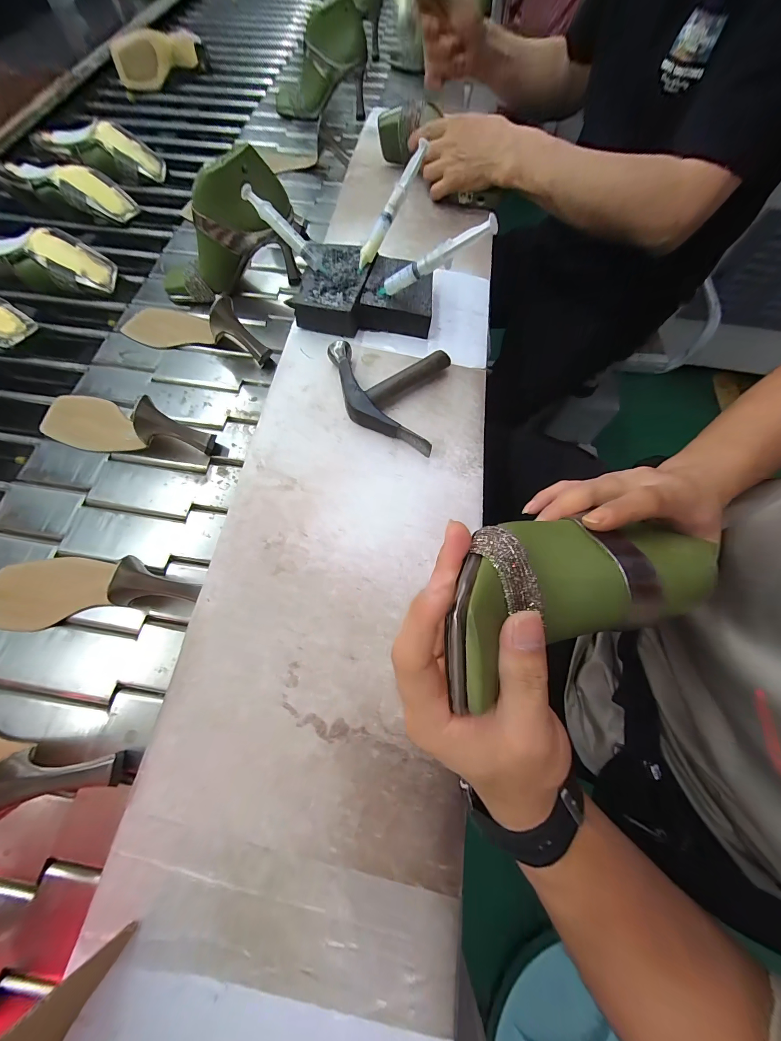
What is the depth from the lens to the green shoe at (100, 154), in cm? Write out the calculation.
Edges: (37, 131), (163, 183)
Actual size parallel to the image plane ≈ 26.3 cm
Apparent size = √((163 - 37)² + (183 - 131)²) = 136 px
Focal length ≈ 330 px
Depth = focal length · actual size / apparent size = 330 · 26.3 / 136 = 63.8 cm
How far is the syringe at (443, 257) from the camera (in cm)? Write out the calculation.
Edges: (380, 294), (497, 220)
Actual size parallel to the image plane ≈ 14.7 cm
Apparent size = √((497 - 380)² + (294 - 220)²) = 138 px
Depth = focal length · actual size / apparent size = 330 · 14.7 / 138 = 35.2 cm
